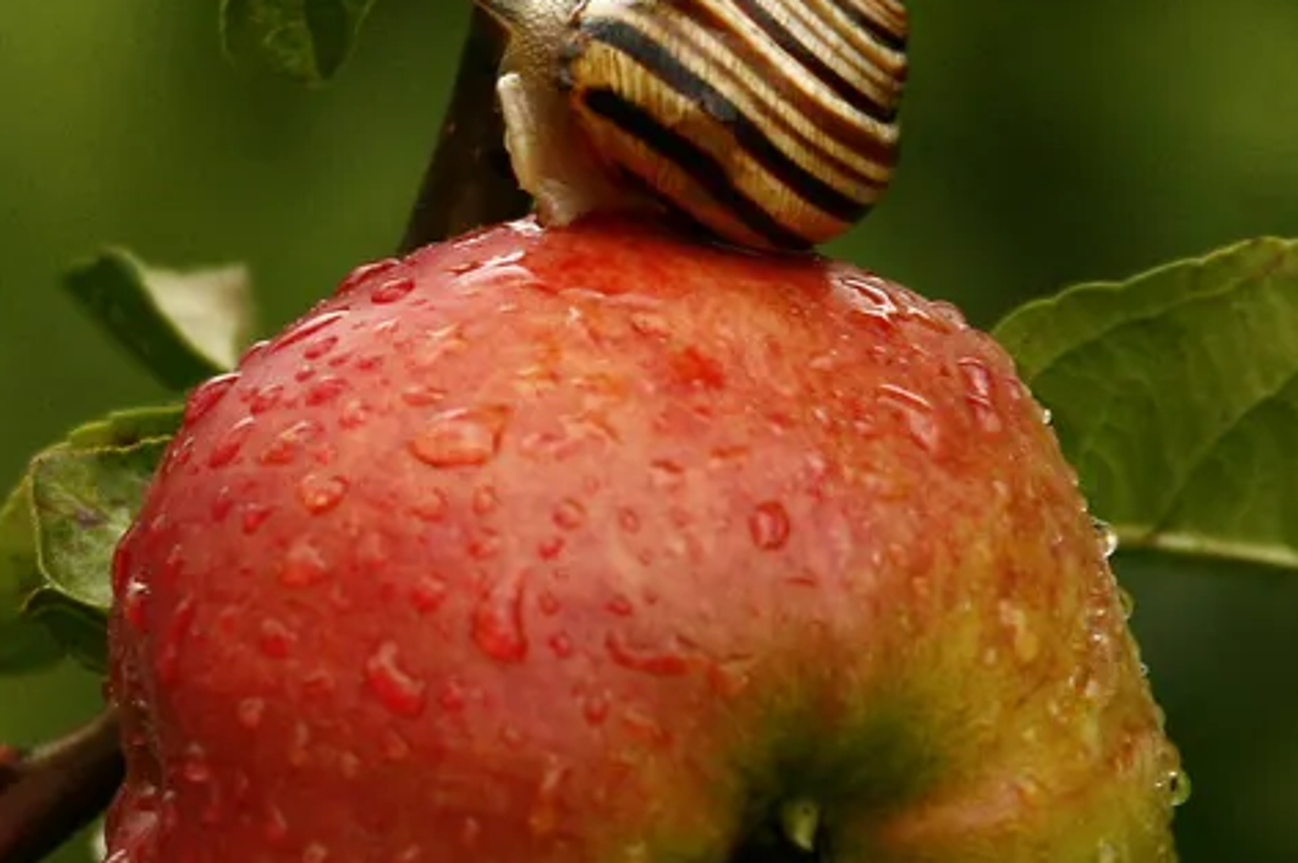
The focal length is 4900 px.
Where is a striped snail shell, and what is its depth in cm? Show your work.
Pixel: (708, 89)
Edges: (499, 83), (903, 89)
Apparent size = √((903 - 499)² + (89 - 83)²) = 404 px
True size ≈ 2.4 cm
Distance from the camera = focal length × true size / apparent size = 4900 × 2.4 / 404 = 29.1 cm
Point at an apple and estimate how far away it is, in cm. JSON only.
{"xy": [628, 812], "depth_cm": 26.8}
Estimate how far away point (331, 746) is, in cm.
27.1
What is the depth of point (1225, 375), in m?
0.329
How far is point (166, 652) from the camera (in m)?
0.279
